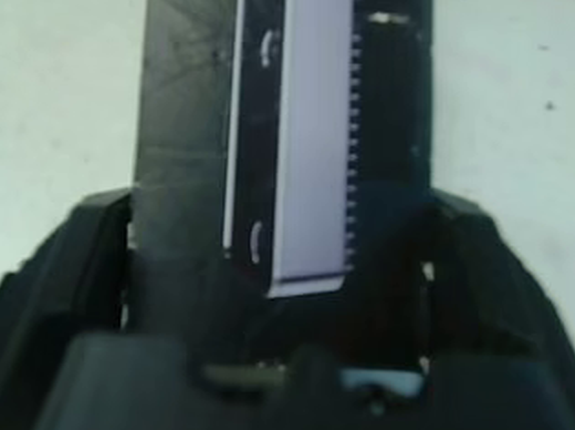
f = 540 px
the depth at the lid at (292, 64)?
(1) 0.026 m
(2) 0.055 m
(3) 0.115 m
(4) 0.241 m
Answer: 3
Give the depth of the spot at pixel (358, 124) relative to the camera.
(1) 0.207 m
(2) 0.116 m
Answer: 2
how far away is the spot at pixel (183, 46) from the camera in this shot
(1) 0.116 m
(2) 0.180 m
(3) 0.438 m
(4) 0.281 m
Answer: 1
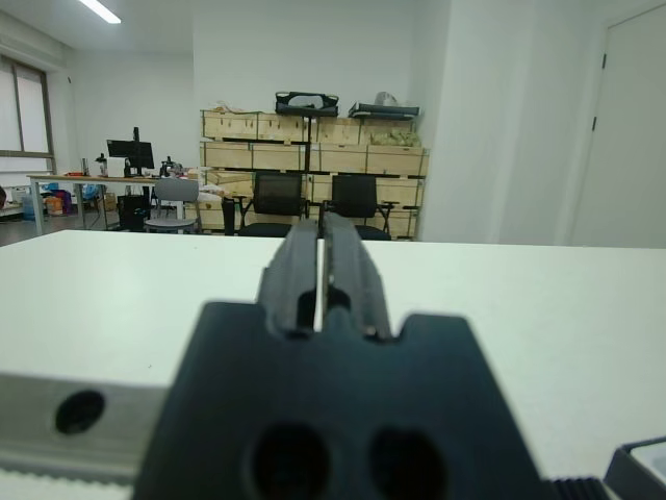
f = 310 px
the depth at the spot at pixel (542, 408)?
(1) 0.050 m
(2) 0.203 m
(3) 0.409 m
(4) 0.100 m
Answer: 2
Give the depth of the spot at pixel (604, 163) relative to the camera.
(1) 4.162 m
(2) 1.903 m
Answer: 2
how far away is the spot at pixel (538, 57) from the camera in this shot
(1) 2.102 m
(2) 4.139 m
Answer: 1
